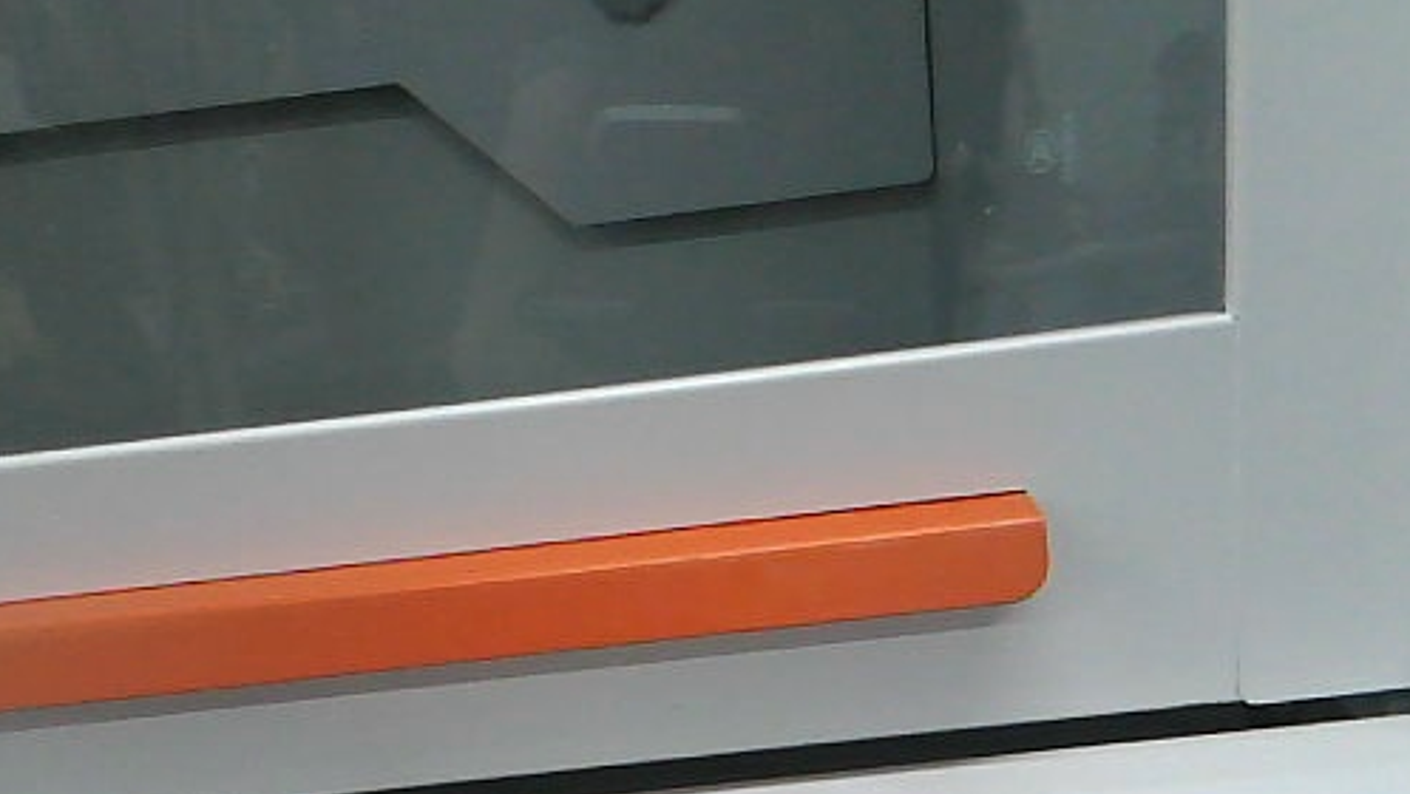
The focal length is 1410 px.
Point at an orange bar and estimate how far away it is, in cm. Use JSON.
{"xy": [951, 554], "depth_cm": 34.8}
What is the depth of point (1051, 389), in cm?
34.9
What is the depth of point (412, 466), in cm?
35.9
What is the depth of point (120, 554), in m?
0.36
